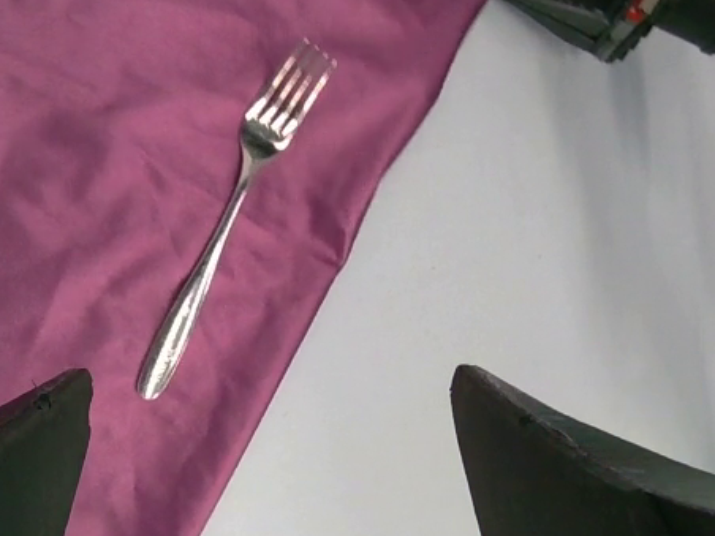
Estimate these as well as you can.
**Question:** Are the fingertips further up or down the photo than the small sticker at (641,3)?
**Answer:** The fingertips are further down in the photo.

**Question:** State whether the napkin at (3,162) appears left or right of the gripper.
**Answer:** Left, no doubt.

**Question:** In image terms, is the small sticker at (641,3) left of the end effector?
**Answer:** no

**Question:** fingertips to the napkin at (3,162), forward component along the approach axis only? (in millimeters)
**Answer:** 137 millimeters along the approach axis.

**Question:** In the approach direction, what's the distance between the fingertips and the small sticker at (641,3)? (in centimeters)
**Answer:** 24.3 centimeters ahead.

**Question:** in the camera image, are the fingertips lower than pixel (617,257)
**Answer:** Yes.

